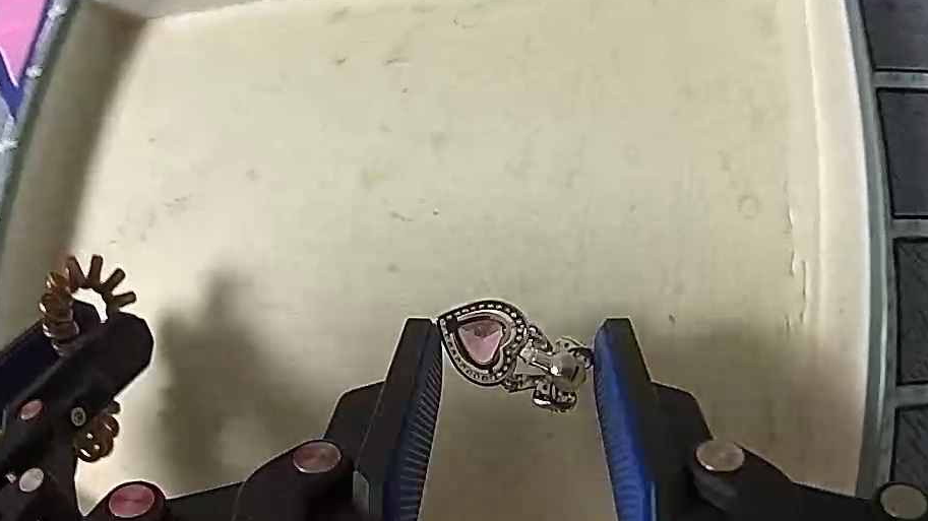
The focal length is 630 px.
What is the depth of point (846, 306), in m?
0.121
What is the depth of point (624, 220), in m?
0.155
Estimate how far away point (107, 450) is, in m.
0.143
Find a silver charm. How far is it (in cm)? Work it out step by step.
Pixel: (493, 344)
Endpoints: (438, 319), (581, 383)
Apparent size = √((581 - 438)² + (383 - 319)²) = 157 px
True size ≈ 3.3 cm
Depth = focal length × true size / apparent size = 630 × 3.3 / 157 = 13.2 cm
